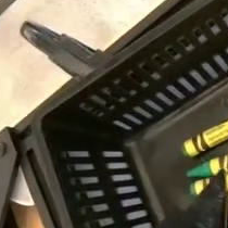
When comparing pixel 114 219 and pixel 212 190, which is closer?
pixel 212 190

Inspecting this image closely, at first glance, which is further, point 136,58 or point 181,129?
point 181,129

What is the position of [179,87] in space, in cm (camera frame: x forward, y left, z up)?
(17.1, -3.2, 1.3)

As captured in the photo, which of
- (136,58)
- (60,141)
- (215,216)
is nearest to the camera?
(215,216)

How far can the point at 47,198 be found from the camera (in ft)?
0.673

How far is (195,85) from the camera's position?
17.1 cm

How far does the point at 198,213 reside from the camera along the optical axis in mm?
71

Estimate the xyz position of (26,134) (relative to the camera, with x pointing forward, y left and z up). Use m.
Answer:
(0.223, 0.049, -0.012)

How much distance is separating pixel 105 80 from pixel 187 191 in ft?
0.220

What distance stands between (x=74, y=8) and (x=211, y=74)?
1.356m

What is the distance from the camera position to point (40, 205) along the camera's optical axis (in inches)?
7.99

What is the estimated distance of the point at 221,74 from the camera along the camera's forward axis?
168 millimetres

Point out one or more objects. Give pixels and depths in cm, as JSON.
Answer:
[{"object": "black basket", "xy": [125, 98], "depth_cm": 16.9}]

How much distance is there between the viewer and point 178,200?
173 mm

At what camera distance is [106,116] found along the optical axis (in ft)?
0.585

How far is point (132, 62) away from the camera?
0.491 ft

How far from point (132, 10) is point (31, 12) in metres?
0.499

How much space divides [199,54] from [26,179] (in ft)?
0.401
